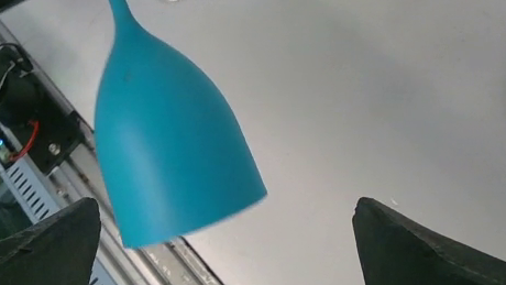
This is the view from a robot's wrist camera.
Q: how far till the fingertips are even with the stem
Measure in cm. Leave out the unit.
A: 12.1
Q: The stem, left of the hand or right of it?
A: left
